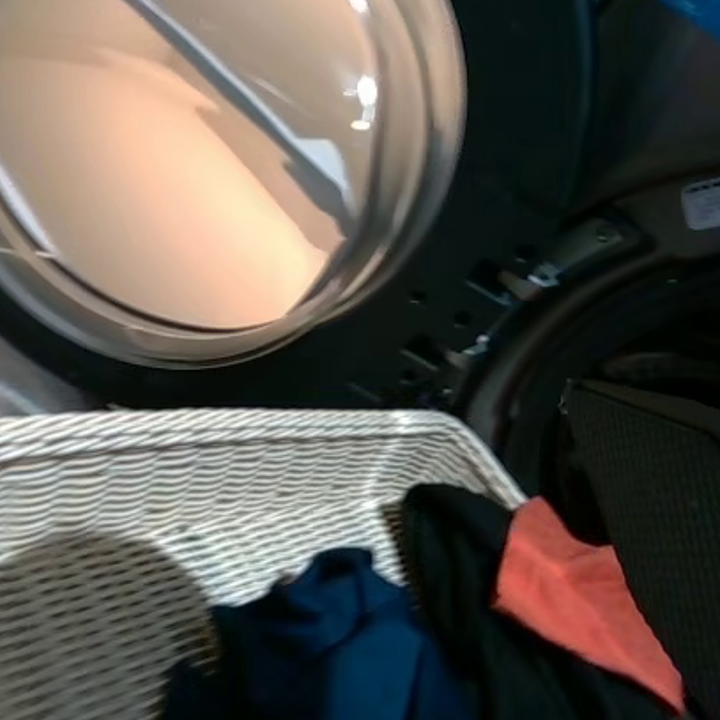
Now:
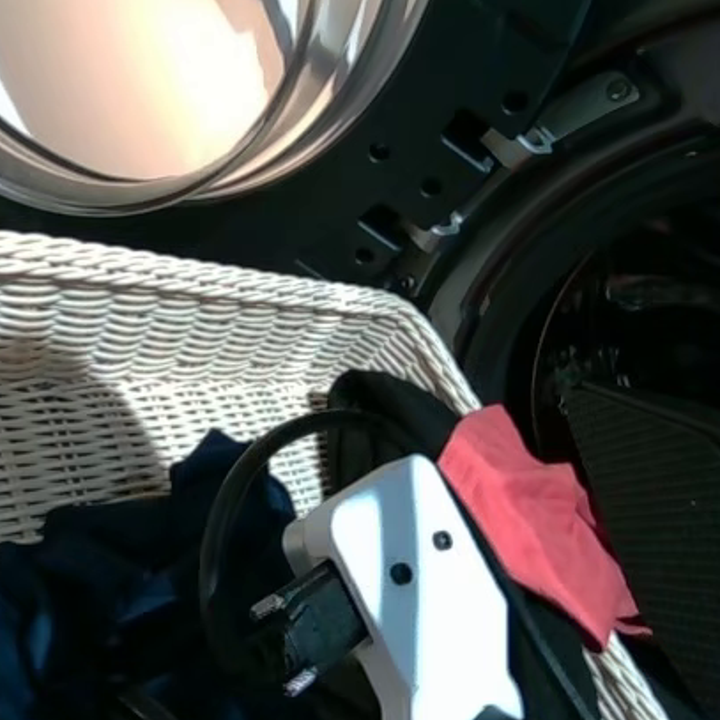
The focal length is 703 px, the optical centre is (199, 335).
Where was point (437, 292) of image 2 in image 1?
[472, 400]
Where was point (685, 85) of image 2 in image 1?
[657, 230]
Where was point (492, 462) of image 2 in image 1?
[548, 555]
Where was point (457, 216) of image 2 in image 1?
[482, 337]
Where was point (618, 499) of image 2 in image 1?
on the gripper
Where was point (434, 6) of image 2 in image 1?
[456, 188]
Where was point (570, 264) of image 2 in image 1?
[585, 372]
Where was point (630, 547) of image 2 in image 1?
on the gripper
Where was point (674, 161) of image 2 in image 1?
[659, 288]
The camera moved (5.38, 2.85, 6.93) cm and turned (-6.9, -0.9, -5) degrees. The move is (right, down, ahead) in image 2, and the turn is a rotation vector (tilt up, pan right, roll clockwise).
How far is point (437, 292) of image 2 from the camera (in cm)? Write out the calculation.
Same point in image 1: (472, 400)
Lens distortion: small
Without the rotation = (472, 400) rotated by (6.9, 0.9, 5) degrees = (480, 339)
Parallax in y = 339 - 292 = 47 px
Pixels from centre = 339 - 335 = 4 px
Depth = (focal length * move down - pixels from centre * move ahead) / parallax = (703 * 2.85 - 4 * 6.93) / 47 = (2003.55 - 27.72) / 47 = 1975.83 / 47 = 42.0 cm
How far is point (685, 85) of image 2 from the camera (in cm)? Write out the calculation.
Same point in image 1: (657, 230)
Lens distortion: small
Without the rotation = (657, 230) rotated by (6.9, 0.9, 5) degrees = (695, 183)
Parallax in y = 183 - 85 = 98 px
Pixels from centre = 183 - 335 = -152 px
Depth = (focal length * move down - pixels from centre * move ahead) / parallax = (703 * 2.85 - (-152) * 6.93) / 98 = (2003.55 - (-1053.36)) / 98 = 3056.91 / 98 = 31.2 cm
